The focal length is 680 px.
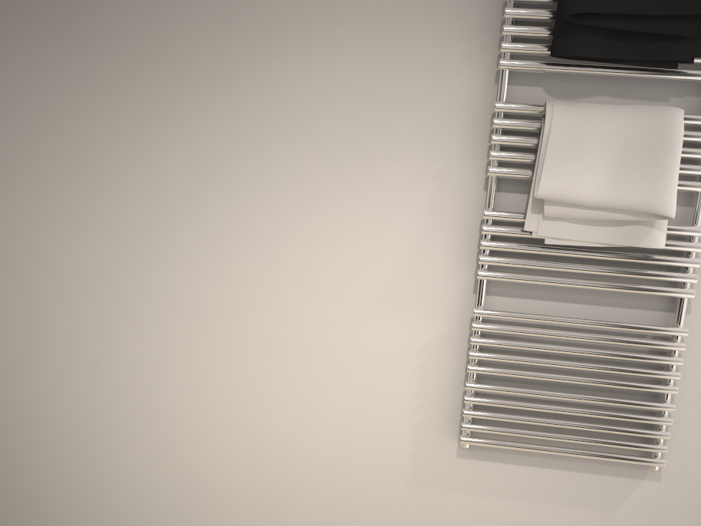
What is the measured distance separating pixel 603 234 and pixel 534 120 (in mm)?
284

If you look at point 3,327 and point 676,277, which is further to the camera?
point 3,327

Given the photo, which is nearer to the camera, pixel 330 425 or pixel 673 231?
pixel 673 231

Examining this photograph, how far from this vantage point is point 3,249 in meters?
1.72

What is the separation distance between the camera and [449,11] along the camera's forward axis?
1.45 metres

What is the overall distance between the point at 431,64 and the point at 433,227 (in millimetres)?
364

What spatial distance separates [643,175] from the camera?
4.52 ft

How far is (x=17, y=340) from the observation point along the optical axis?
178 centimetres

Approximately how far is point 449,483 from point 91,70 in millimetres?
1321

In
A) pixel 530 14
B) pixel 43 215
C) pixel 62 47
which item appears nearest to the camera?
pixel 530 14

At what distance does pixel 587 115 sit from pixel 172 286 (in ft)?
3.41

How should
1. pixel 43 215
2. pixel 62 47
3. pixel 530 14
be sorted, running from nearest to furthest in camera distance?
pixel 530 14 → pixel 62 47 → pixel 43 215

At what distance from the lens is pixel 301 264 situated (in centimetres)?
163

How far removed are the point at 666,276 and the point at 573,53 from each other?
1.73ft

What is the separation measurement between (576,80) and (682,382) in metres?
0.74

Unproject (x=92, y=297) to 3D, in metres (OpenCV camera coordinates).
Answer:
(-0.65, 0.09, 1.72)

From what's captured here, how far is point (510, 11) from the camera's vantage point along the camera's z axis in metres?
1.39

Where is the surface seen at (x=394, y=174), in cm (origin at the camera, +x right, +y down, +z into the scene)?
(10, -20, 155)

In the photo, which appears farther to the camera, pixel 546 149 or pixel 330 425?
pixel 330 425

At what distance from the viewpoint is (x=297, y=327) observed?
1666 mm

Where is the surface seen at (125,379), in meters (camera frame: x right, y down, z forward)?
(-0.58, 0.30, 1.76)

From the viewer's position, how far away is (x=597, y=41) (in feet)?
4.40

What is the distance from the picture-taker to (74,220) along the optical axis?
1.68 m
